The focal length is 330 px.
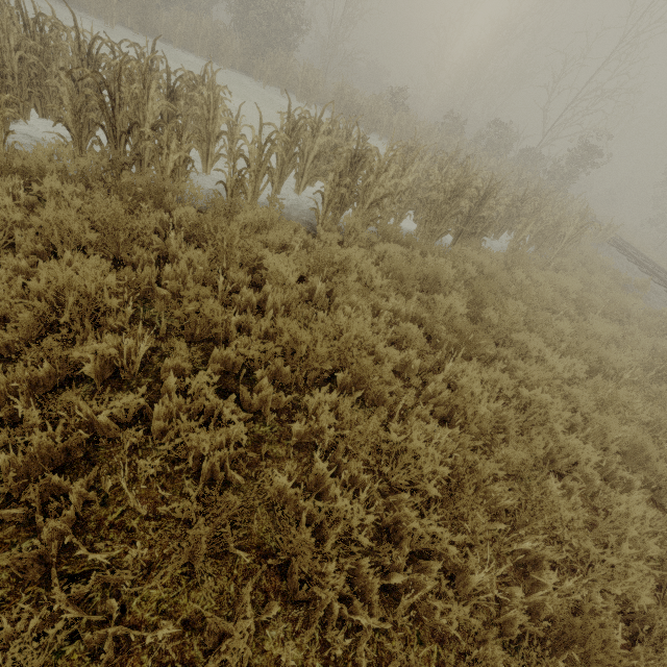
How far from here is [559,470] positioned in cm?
419

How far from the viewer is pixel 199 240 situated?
4914mm

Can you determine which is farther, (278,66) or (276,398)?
(278,66)

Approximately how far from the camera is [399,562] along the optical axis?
8.63 ft

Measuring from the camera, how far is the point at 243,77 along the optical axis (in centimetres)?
1892

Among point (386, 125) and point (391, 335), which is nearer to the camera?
point (391, 335)

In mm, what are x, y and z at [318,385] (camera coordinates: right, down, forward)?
(-177, 605, 3912)

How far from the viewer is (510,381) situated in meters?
4.57

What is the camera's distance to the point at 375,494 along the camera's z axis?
2.84m

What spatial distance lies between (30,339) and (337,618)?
3.45 metres

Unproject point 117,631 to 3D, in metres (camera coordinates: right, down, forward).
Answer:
(-1.21, 1.66, 1.87)

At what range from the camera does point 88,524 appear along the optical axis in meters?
2.26

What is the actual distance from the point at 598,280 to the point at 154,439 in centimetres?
1278

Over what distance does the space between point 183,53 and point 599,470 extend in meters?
24.3

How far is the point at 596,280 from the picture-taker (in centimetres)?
1020

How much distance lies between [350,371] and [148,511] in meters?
2.20

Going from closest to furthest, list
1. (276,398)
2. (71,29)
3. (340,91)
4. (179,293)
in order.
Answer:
(276,398), (179,293), (71,29), (340,91)

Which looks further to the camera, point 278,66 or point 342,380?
point 278,66

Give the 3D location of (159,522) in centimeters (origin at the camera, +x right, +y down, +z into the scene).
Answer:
(-126, 137, 241)

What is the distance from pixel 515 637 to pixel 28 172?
7.13 metres

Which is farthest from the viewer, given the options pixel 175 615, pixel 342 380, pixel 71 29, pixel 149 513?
pixel 71 29

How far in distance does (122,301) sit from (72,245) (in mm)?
1272

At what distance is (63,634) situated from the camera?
176 centimetres
